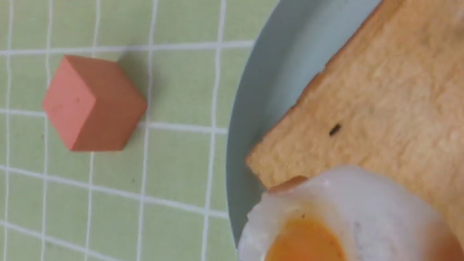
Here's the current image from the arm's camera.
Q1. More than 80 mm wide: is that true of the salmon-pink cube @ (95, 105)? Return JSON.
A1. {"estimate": false}

